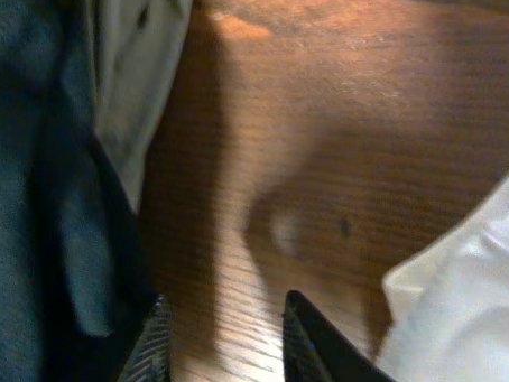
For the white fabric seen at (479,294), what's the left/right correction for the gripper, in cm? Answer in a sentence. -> Seen from the wrist camera, the white fabric seen at (479,294) is offset from the fingertips by 7.6 cm to the right.
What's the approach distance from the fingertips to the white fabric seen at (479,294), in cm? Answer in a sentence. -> Depth-wise, along the approach, the white fabric seen at (479,294) lies in front of the fingers by 0.8 cm.
